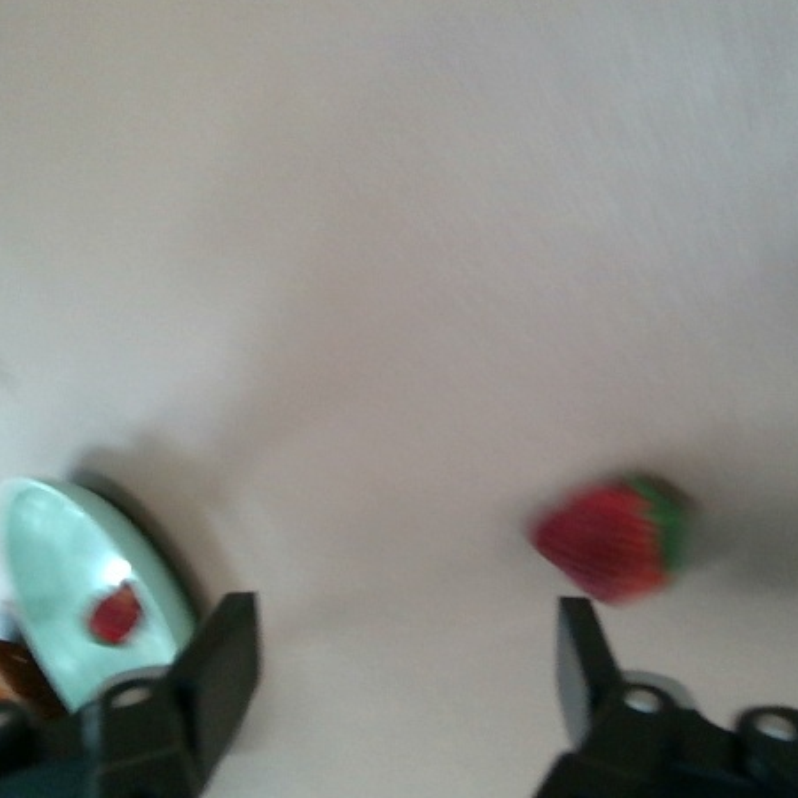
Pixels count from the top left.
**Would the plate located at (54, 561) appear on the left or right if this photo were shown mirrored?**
right

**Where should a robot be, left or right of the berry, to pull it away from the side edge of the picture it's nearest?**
left

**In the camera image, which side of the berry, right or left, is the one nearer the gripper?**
left

